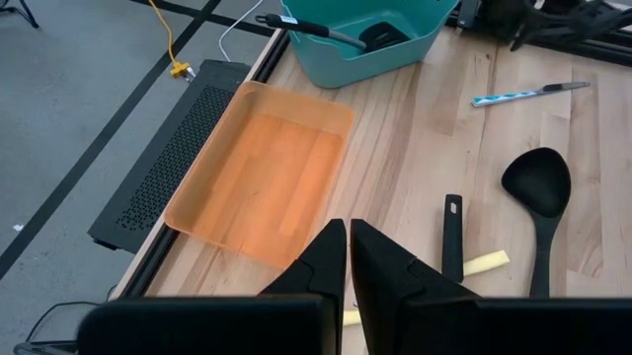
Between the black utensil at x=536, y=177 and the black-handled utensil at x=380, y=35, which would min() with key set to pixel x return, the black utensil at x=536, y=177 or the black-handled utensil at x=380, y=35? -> the black-handled utensil
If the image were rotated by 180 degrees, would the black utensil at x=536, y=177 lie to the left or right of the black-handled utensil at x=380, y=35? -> left
